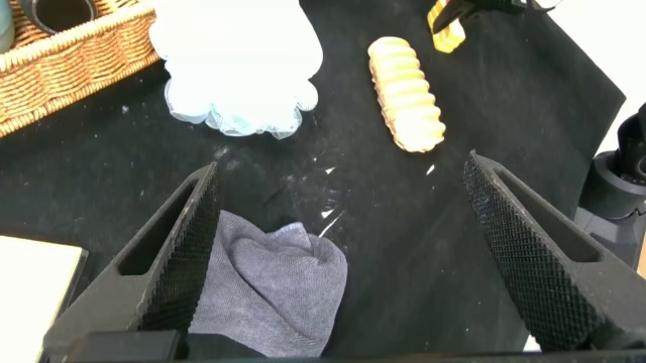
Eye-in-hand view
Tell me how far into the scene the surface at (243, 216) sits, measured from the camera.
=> 283 millimeters
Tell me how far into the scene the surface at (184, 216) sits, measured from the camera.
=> 88 millimeters
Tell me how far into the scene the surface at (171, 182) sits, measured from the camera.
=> 272 millimeters
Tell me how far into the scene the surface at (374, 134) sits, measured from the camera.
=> 371 millimeters
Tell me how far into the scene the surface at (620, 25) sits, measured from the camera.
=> 617 millimeters
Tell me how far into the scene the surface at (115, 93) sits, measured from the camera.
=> 283 millimeters
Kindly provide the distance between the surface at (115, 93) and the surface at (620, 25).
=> 853 millimeters
